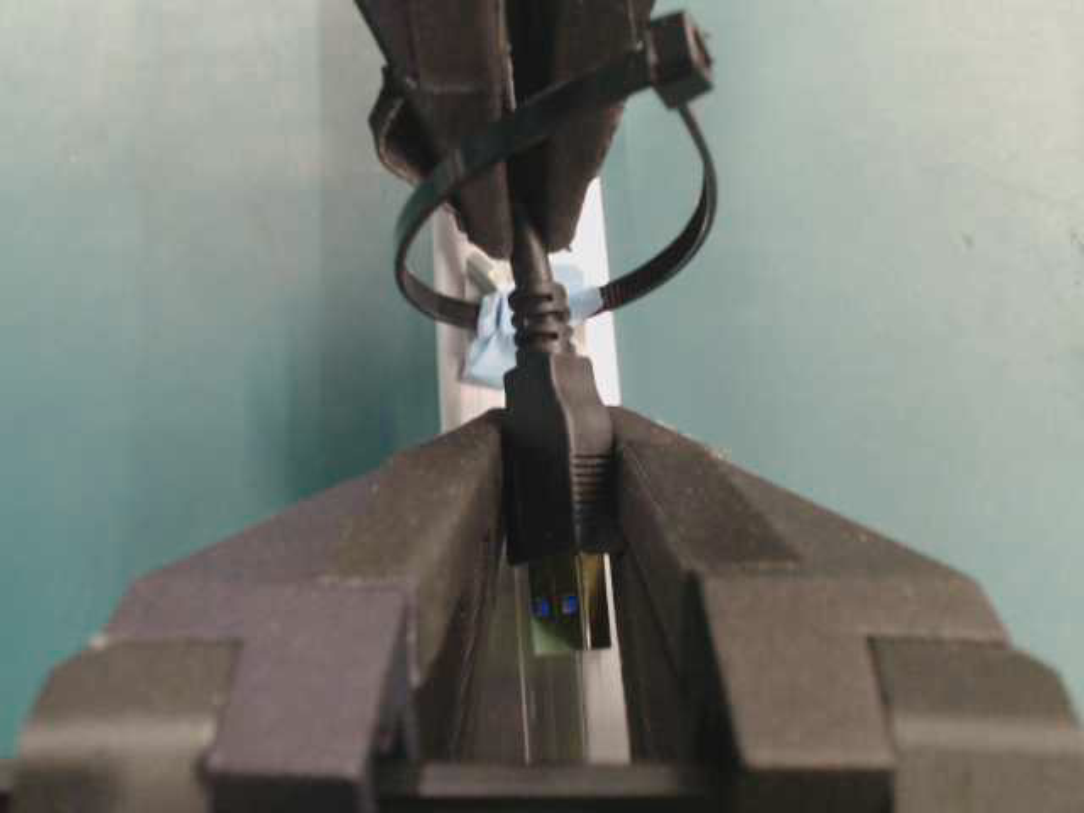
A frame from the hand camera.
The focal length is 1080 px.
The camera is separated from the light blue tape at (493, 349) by 17.0 centimeters.
